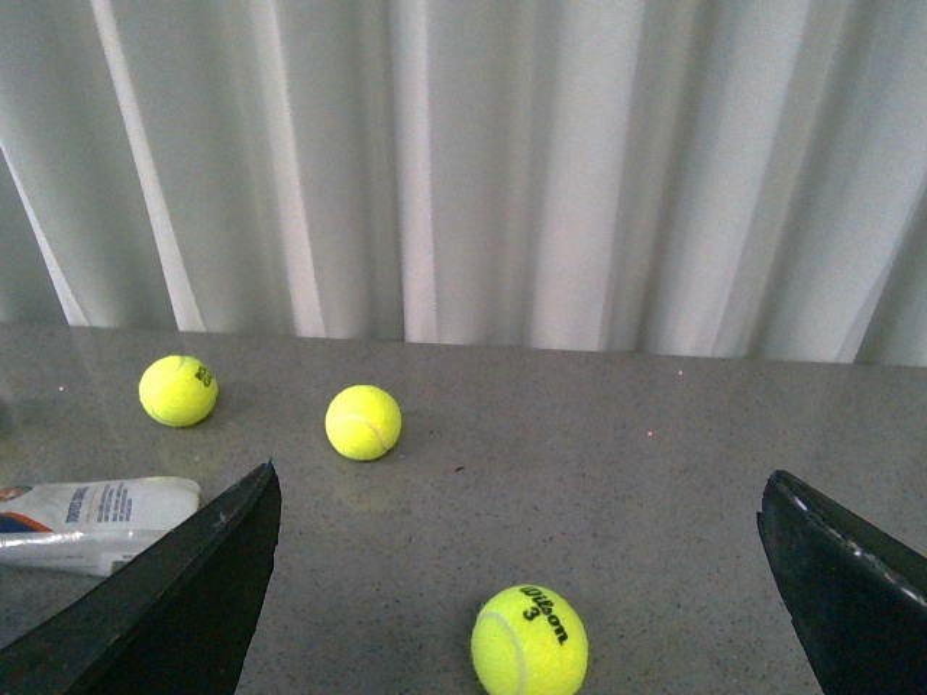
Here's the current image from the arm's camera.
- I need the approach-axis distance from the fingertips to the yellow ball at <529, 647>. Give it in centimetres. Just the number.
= 11.6
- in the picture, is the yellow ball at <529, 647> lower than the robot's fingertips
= yes
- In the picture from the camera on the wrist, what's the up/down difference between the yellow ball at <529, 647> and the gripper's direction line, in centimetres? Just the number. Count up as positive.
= -22.7
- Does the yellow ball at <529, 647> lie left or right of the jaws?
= right
